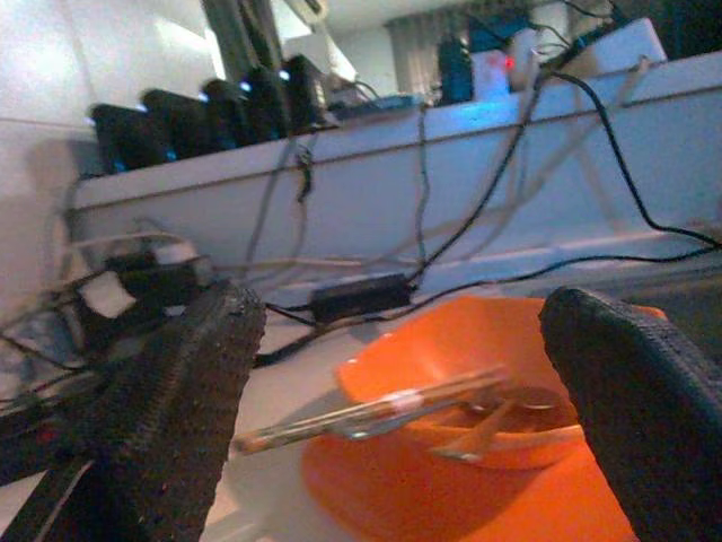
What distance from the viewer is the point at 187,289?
0.569m

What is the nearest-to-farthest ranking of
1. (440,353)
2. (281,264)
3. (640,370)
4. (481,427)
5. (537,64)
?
(640,370) < (481,427) < (440,353) < (537,64) < (281,264)

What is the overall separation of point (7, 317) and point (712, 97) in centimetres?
87.4

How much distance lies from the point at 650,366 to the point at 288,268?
590 millimetres

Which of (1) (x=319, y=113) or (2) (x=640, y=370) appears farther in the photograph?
(1) (x=319, y=113)

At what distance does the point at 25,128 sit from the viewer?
615mm

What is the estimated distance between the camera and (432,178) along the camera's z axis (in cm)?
57.3

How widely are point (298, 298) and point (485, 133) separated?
0.328 m

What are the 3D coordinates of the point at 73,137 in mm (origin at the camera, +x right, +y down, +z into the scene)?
(-449, -211, 696)

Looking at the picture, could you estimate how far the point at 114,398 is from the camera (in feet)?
0.205

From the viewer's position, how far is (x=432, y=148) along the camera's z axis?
0.565m

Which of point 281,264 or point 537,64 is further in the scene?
point 281,264

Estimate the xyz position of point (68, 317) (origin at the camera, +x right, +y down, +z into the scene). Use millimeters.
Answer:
(-381, 58, 580)

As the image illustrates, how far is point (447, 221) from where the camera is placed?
0.584 m

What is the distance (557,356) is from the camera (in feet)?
0.315

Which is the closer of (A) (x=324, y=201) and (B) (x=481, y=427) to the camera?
(B) (x=481, y=427)

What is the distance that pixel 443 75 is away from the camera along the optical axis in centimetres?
60.1

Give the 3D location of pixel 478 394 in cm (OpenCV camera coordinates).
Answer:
(7.7, 8.1, 30.2)

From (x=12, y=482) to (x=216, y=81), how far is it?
0.530 m

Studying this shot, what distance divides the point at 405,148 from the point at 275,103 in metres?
0.200

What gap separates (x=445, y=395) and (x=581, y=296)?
207mm

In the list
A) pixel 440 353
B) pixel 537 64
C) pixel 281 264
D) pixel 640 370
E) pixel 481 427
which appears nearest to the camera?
pixel 640 370

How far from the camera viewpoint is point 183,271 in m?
0.568
